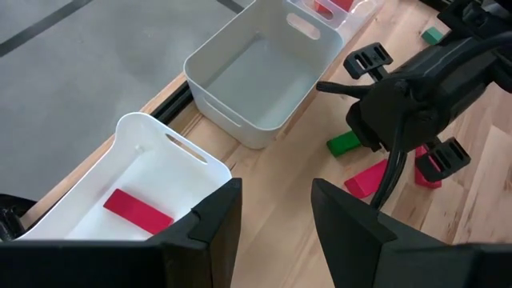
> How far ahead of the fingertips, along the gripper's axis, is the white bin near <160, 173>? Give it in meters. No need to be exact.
0.20 meters
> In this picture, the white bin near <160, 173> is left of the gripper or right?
left
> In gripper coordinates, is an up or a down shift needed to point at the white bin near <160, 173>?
down
